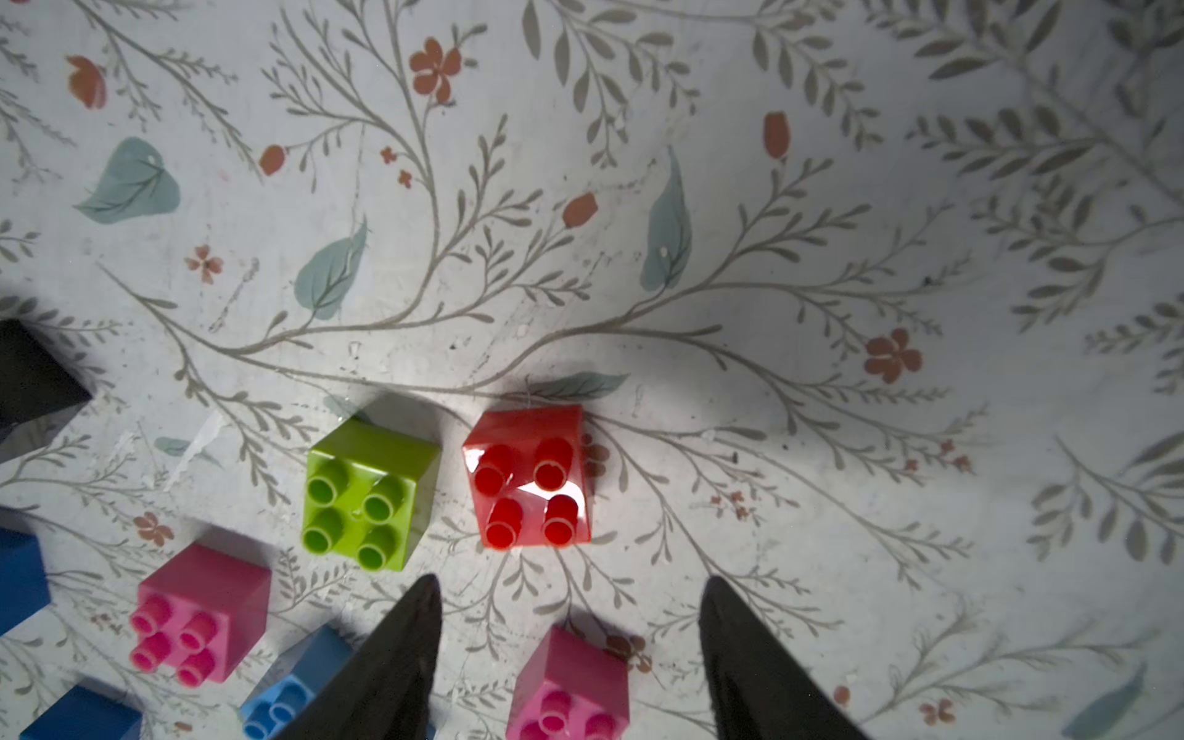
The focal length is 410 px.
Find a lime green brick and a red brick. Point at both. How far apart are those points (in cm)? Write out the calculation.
Lime green brick: pixel (367, 492), depth ≈ 11.8 cm
Red brick: pixel (527, 476), depth ≈ 11.2 cm
Offset across the image ≈ 4.7 cm
Depth offset = 11.8 - 11.2 = 0.6 cm
Total distance = √(offset across the image² + depth offset²) = √(4.7² + 0.6²) = 4.7 cm
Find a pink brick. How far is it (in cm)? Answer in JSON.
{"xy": [570, 685], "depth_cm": 13.5}
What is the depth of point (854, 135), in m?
0.100
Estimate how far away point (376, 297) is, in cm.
12.2
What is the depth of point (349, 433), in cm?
12.8
